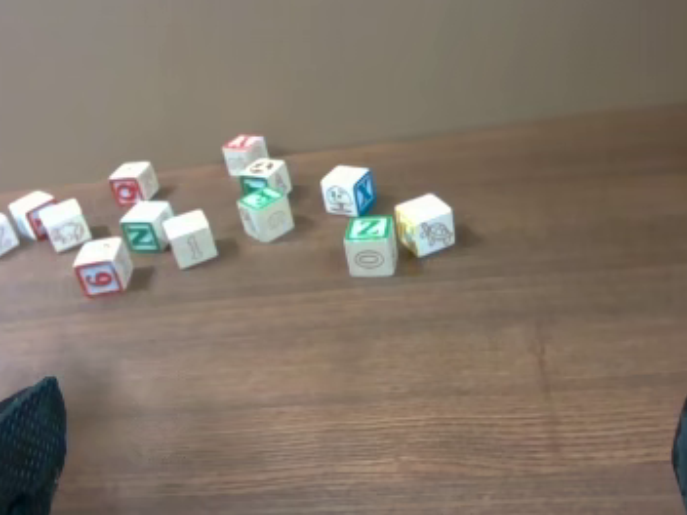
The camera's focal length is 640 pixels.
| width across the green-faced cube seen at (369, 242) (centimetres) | 3.4 |
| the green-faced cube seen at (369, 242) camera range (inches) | 16.7 |
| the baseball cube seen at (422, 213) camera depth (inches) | 17.4 |
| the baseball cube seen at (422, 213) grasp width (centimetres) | 3.8 |
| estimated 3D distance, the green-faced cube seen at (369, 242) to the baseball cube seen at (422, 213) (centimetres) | 4.5 |
